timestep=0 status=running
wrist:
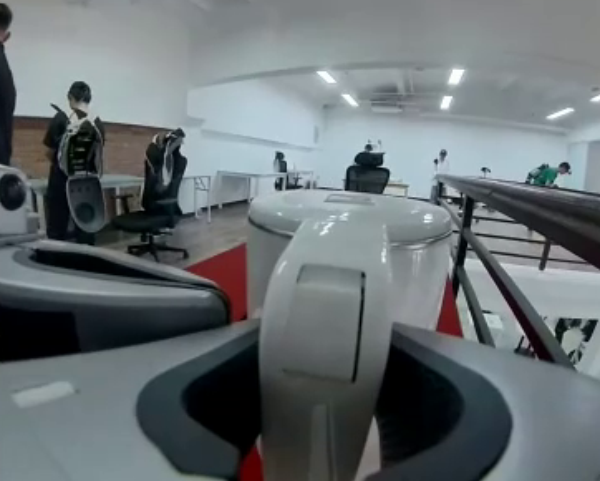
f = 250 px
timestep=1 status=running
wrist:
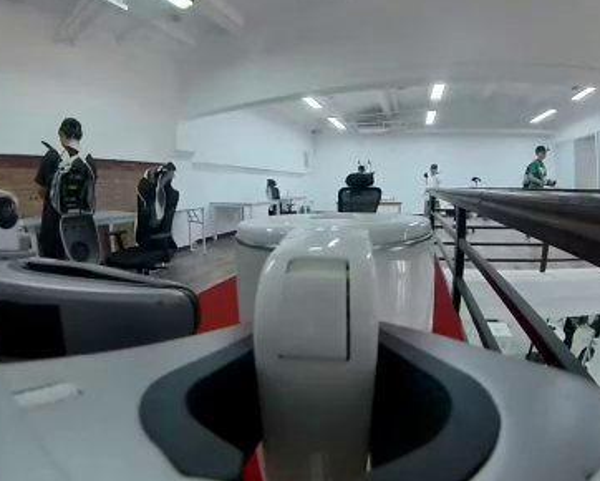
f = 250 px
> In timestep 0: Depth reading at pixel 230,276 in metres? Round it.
0.6 m.
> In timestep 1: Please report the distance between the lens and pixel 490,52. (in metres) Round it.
1.5 m.
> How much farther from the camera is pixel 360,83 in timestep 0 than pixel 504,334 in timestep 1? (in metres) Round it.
2.9 m.
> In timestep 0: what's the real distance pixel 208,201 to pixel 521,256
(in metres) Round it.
4.2 m.
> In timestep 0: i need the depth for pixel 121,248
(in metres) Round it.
2.3 m.
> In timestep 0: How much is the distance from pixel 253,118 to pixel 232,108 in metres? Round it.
0.5 m.
